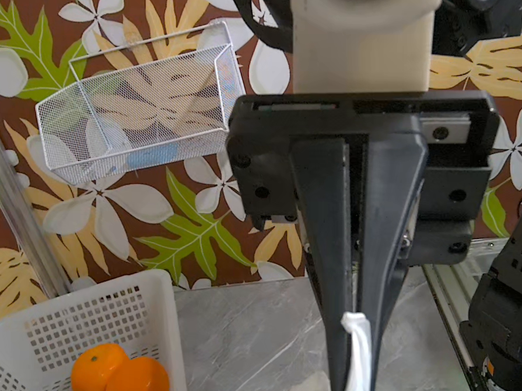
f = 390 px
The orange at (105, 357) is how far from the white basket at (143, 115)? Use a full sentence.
The orange at (105, 357) lies at a distance from the white basket at (143, 115) of about 35.7 cm.
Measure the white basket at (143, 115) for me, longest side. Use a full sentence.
Along its longest axis, the white basket at (143, 115) measures 29.0 cm.
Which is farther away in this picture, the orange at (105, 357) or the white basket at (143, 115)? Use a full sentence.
Between the orange at (105, 357) and the white basket at (143, 115), the one lying at greater depth is the white basket.
